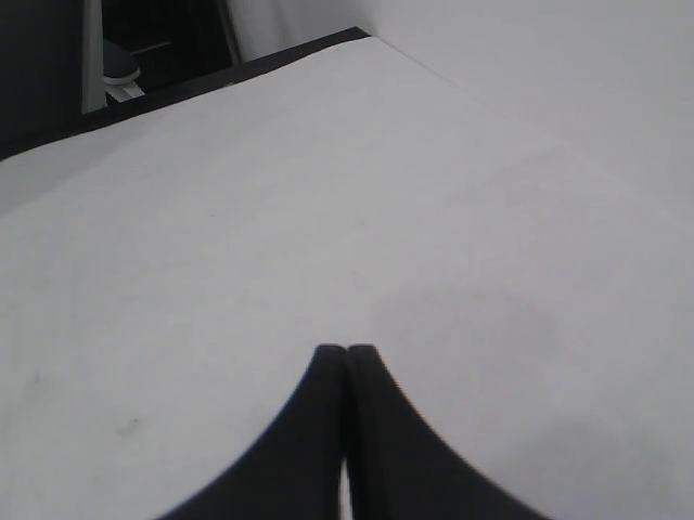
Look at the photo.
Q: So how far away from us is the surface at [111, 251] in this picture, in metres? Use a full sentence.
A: Relative to the camera, the surface at [111, 251] sits at a depth of 0.36 metres.
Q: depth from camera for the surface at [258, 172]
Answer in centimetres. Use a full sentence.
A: The distance from the camera to the surface at [258, 172] is 41 centimetres.
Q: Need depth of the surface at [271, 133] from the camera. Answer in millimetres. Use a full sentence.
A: Looking through the camera, the surface at [271, 133] is about 451 millimetres away.
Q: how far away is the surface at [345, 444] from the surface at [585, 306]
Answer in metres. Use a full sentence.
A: A string stretched from the surface at [585, 306] to the surface at [345, 444] would measure 0.22 metres.
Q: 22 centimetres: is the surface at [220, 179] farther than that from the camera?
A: Yep
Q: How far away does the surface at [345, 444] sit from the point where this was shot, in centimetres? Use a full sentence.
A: Along the camera's viewing axis, the surface at [345, 444] is 10 centimetres out.
